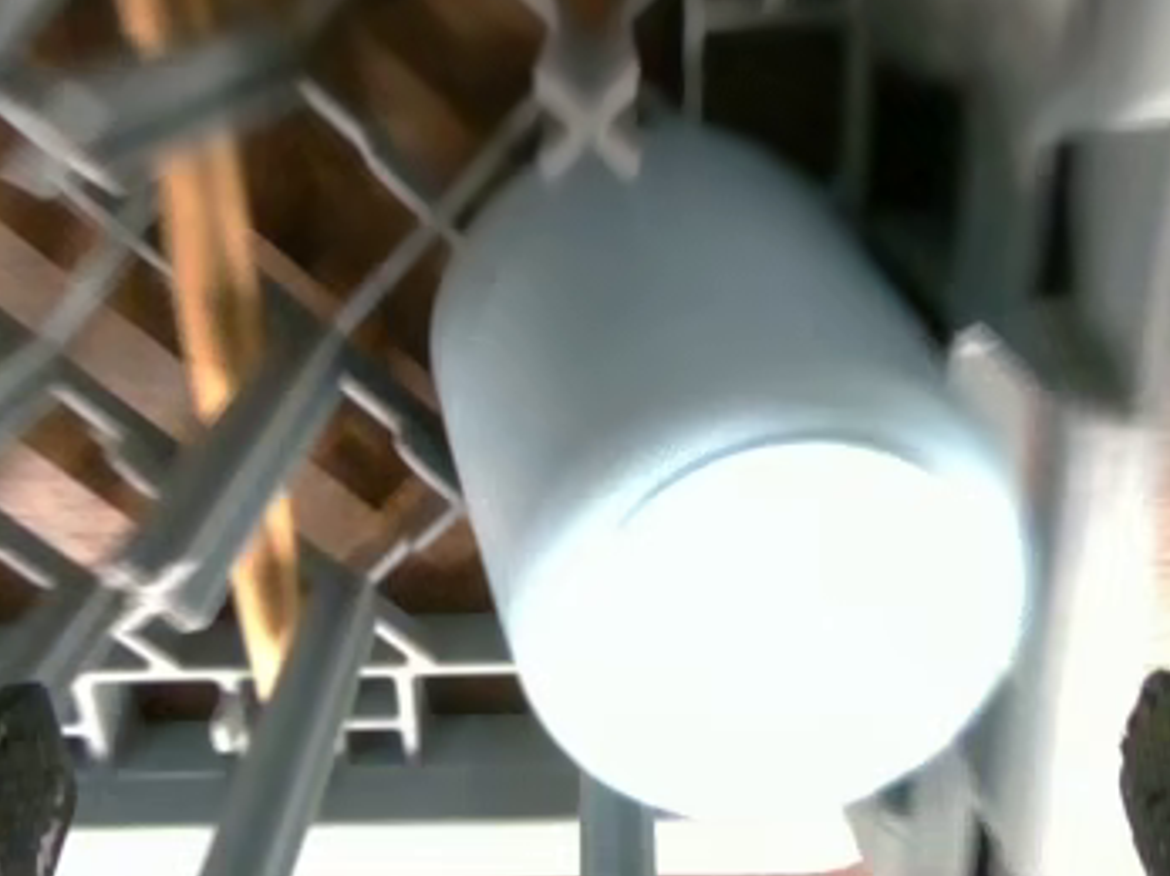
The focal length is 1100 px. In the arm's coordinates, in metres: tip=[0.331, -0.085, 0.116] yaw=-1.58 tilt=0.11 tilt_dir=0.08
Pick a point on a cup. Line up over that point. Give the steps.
Cup: pixel (723, 503)
Going straight down, the gripper lands at: (599, 626)
Error right in the image ≈ 0.012 m
Error up in the image ≈ 0.013 m
Image right, in the arm's axes = (cos(yaw), sin(yaw)) = (cos(-1.58), sin(-1.58)) = (-0.009, -1.000)
Image up, in the arm's axes = (-sin(yaw), cos(yaw)) = (1.000, -0.009)
Move = error right × image right + error up × image up = 0.012 × (-0.009, -1.000) + 0.013 × (1.000, -0.009) = (0.013, -0.012) m
New position = tip + move = (0.331, -0.085) + (0.013, -0.012) = (0.344, -0.097) m
Distance to move = √(0.013² + (-0.012)²) = 0.018 m
Lined up already (within 0.02 m)? 0.018 < 0.02, so yes
